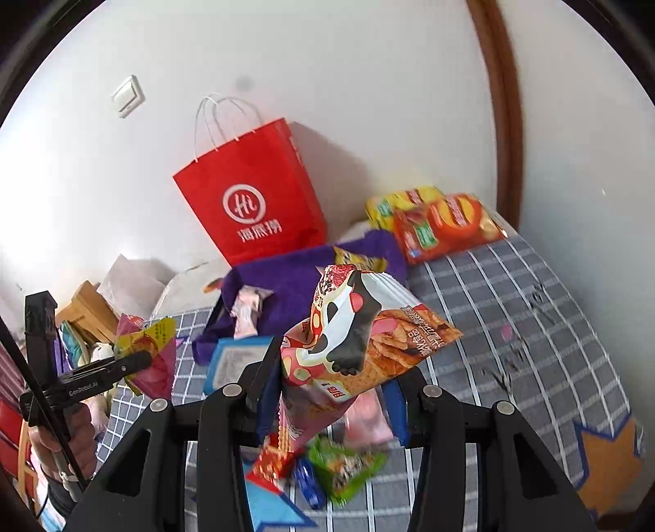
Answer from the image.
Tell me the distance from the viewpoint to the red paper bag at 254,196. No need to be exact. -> 42 cm
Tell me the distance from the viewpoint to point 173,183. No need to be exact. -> 49 cm
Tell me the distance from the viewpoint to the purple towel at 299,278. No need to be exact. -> 47 cm
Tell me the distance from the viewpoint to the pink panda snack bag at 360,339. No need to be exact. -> 8 cm
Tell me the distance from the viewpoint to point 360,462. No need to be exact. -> 20 cm
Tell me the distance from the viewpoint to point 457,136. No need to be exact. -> 45 cm
